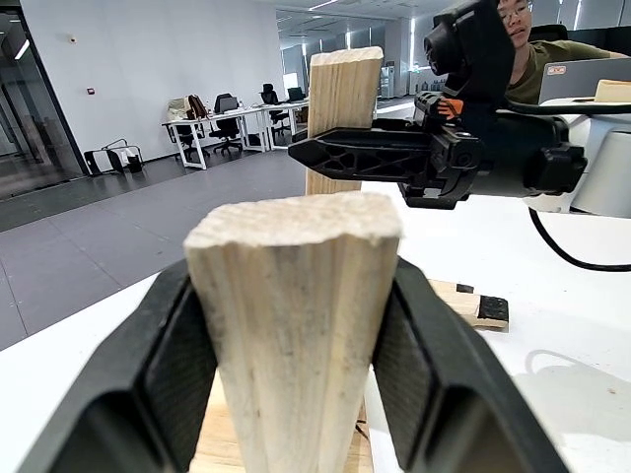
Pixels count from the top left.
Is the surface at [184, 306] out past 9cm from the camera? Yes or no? no
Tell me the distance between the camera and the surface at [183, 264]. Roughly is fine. 7cm
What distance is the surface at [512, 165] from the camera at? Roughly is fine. 17cm
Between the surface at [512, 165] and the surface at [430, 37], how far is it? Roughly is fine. 8cm
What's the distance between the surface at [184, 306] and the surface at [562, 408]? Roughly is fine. 31cm
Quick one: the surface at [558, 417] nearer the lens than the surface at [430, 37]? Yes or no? no
